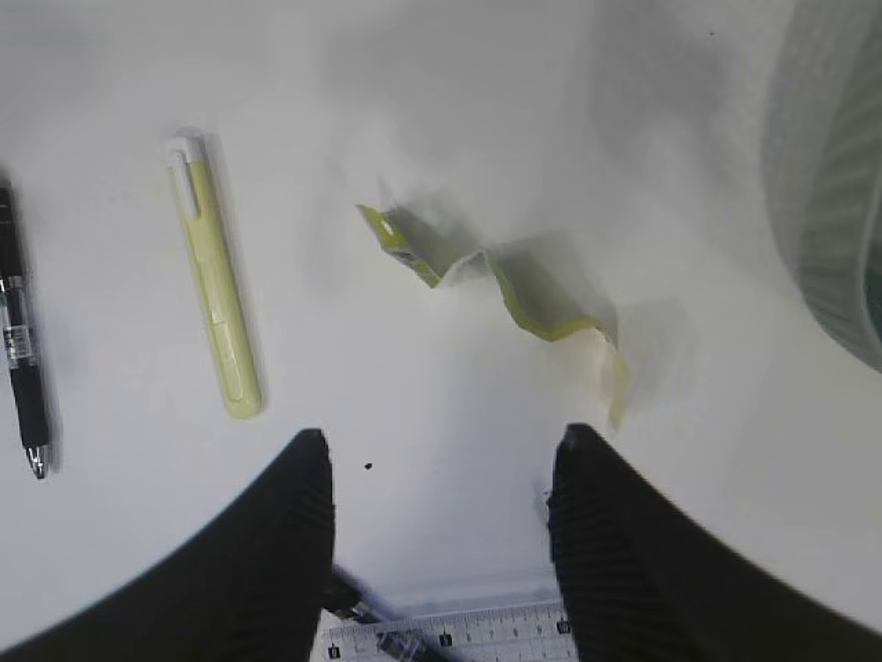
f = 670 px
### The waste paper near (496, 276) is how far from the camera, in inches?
11.1 inches

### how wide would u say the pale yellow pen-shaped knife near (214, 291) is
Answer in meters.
0.018 meters

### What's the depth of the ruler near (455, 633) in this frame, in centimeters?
28.8 centimeters

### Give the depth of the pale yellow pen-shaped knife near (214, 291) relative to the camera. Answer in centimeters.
30.8 centimeters

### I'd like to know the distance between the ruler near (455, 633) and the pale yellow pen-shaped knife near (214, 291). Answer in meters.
0.183 meters

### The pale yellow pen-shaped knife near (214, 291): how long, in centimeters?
13.1 centimeters

